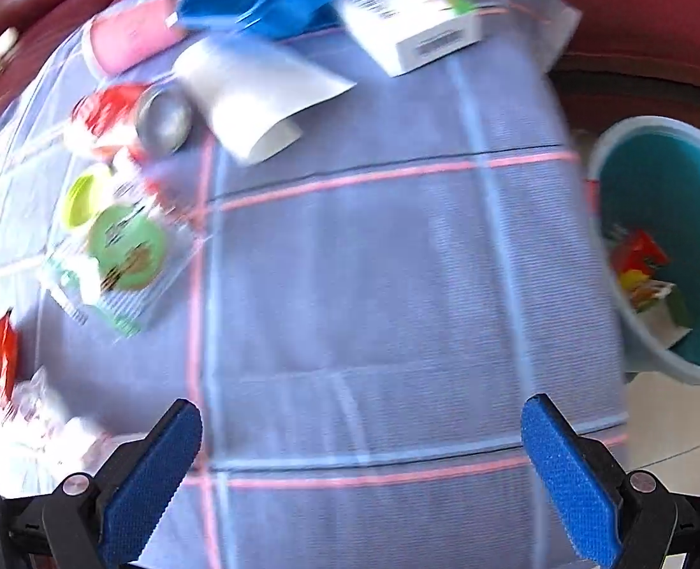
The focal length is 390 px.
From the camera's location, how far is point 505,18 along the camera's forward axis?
9.54 inches

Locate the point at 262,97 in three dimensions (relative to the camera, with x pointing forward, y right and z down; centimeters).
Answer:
(22.3, -5.5, -11.7)

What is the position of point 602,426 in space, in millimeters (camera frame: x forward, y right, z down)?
(159, 128, 72)

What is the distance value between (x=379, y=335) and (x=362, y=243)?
5.0 cm

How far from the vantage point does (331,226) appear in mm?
216

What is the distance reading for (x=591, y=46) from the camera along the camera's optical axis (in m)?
0.377

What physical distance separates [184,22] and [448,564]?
41.5 cm

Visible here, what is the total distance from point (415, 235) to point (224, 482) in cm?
17.0

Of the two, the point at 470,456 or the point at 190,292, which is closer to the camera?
the point at 470,456

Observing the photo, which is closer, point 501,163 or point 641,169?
point 501,163

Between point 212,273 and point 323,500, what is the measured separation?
141 mm

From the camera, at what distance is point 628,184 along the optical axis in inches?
12.89

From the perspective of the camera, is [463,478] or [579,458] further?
[463,478]

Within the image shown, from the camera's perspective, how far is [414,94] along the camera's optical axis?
233mm

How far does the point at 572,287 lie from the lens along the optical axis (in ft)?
0.597

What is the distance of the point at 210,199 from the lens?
239 mm

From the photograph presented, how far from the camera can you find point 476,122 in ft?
0.719
